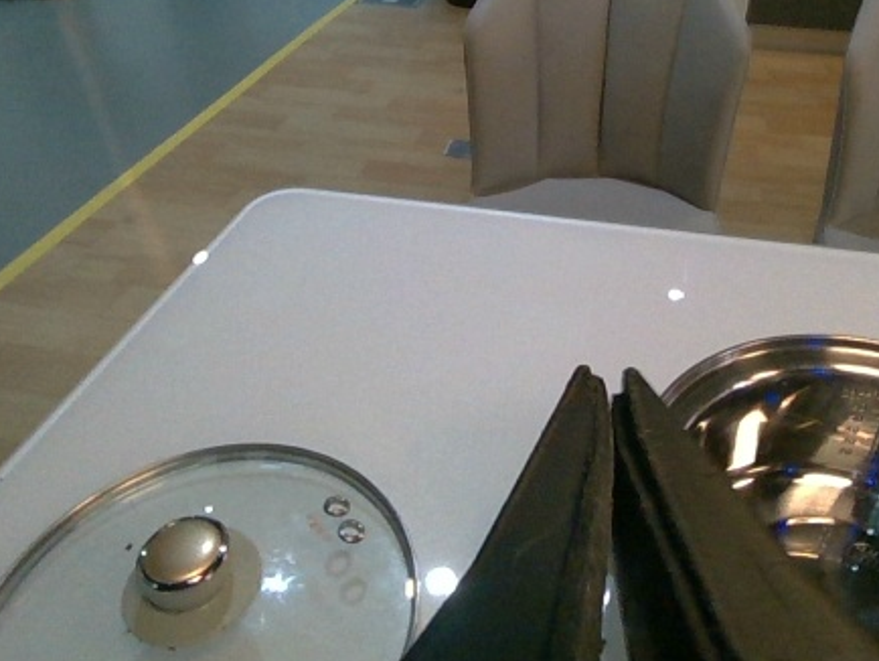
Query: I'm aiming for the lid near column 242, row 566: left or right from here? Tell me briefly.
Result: From what I can see, left.
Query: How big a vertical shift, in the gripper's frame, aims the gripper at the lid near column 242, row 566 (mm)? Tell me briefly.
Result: The lid near column 242, row 566 is 304 millimetres down.
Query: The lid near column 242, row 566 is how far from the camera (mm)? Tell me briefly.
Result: It's roughly 429 millimetres from the lens.
